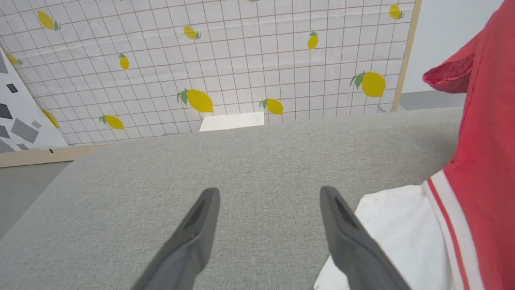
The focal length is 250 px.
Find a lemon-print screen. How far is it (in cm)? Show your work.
Location: (239, 51)
Edge pixels: (17, 73), (403, 73)
Size in pixels = 403 - 17 = 386 px
Real size ≈ 127.6 cm
Distance from the camera = focal length × real size / size in pixels = 250 × 127.6 / 386 = 82.6 cm
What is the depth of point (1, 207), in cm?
90.8
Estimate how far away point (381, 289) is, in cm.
6.2
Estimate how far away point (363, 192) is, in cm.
24.9
